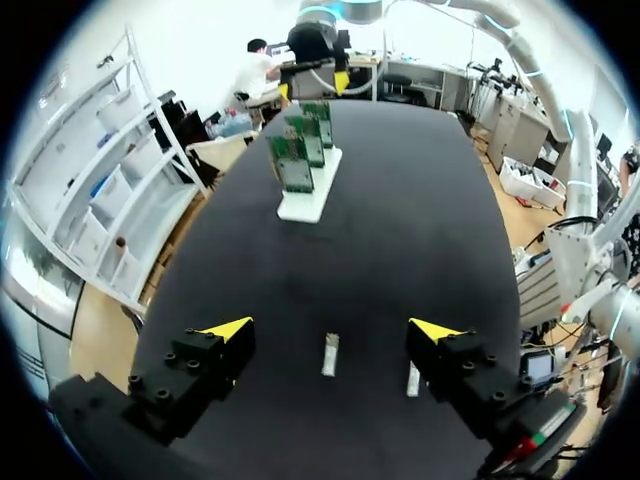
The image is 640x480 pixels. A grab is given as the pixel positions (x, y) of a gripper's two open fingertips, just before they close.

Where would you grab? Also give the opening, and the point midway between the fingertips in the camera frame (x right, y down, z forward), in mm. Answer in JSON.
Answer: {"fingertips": [[263, 154], [313, 149]], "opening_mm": 81, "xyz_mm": [-65, -143, 297]}

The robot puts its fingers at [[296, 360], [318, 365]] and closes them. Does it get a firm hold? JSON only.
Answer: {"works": false, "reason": "misses"}

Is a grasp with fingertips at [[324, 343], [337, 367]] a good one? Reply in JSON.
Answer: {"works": false, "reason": "slips"}

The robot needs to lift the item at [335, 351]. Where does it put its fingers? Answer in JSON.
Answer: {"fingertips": [[316, 353], [345, 357]]}

